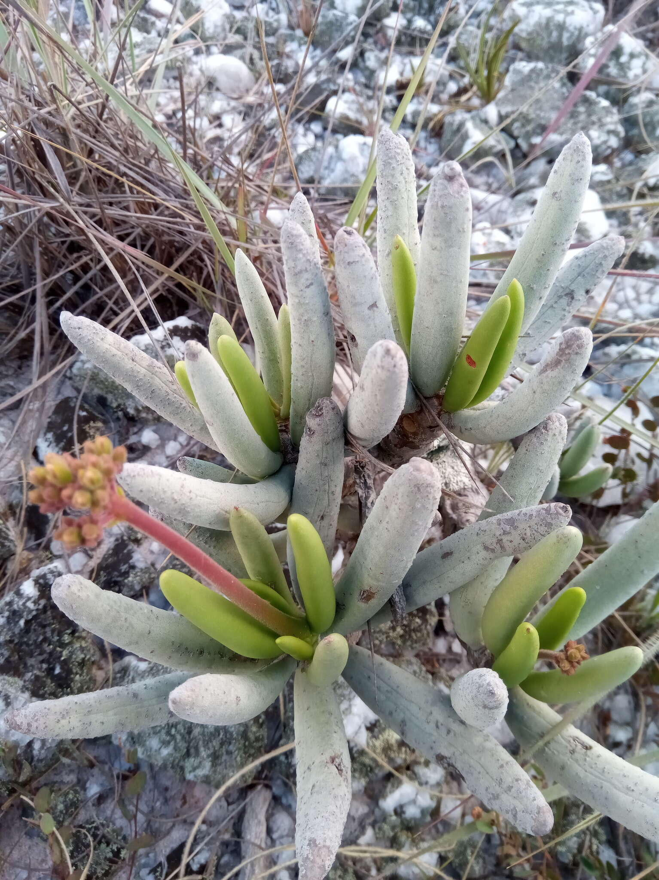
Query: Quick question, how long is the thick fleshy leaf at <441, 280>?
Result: About 0.08 m
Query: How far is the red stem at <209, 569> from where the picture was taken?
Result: About 0.23 m
